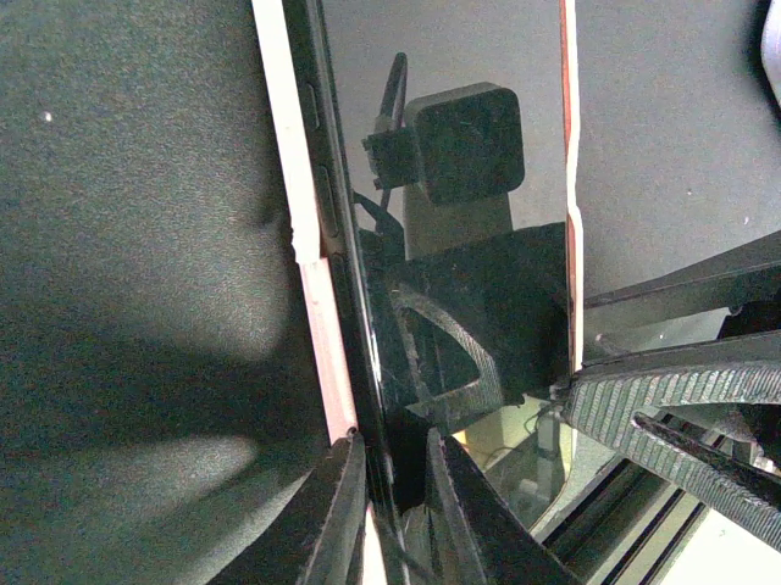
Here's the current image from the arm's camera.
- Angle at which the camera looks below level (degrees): 51
